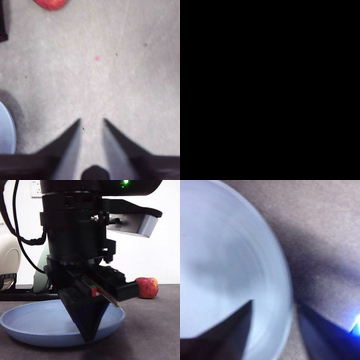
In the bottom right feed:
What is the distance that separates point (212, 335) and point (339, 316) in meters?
0.107

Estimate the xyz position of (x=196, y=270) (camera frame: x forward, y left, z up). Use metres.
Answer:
(0.173, 0.074, -0.001)

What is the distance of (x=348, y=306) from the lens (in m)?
0.141

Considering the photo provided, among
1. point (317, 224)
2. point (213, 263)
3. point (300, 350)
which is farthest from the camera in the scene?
point (213, 263)

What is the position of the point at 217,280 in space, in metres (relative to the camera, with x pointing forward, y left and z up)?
(0.168, 0.051, -0.010)

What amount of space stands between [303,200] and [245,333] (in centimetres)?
11.0

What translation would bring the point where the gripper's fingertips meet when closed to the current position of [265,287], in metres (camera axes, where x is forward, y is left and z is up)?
(0.030, 0.008, 0.014)

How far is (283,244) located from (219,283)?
7.3 cm

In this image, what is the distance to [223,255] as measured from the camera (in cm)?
16.0

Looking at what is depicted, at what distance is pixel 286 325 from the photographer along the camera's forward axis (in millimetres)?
90

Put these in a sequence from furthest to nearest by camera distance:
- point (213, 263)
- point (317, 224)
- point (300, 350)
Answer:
point (213, 263), point (317, 224), point (300, 350)

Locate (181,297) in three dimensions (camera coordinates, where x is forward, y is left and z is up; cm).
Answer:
(18.5, 9.4, -3.0)

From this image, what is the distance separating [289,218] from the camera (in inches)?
5.59

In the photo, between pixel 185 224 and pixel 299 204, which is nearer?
pixel 299 204

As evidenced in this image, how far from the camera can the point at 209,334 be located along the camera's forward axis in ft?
0.268

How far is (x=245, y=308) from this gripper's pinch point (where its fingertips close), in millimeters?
24

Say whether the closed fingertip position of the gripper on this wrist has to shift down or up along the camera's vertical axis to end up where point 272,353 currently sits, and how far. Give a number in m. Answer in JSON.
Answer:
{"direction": "down", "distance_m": 0.044}

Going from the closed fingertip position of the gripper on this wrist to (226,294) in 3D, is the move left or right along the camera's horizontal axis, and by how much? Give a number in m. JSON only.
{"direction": "left", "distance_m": 0.047}

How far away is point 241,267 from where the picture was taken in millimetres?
157

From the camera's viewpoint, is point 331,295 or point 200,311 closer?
point 331,295

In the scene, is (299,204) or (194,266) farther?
(194,266)

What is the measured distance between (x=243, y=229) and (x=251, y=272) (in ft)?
0.124

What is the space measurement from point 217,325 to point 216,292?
0.279 feet

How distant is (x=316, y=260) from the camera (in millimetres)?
142

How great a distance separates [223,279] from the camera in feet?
0.545

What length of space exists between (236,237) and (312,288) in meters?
0.080

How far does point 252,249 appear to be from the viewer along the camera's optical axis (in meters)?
0.150
